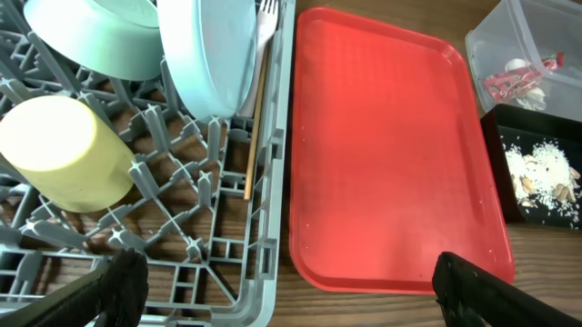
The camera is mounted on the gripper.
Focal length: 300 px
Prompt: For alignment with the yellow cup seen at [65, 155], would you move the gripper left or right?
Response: Left

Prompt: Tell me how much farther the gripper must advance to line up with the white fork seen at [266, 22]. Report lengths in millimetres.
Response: 319 mm

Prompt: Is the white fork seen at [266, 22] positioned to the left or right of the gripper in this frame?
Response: Left

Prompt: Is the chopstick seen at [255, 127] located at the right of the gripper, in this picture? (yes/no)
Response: No

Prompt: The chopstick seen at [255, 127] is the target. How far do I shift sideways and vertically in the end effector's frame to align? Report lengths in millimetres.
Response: 42 mm to the left and 39 mm down

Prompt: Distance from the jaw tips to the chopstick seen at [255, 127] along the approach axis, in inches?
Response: 9.9 in

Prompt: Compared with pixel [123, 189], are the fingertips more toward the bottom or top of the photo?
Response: Bottom

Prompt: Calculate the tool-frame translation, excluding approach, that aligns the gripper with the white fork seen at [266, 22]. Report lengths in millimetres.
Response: 30 mm to the left and 71 mm up

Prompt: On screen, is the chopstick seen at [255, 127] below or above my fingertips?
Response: Above

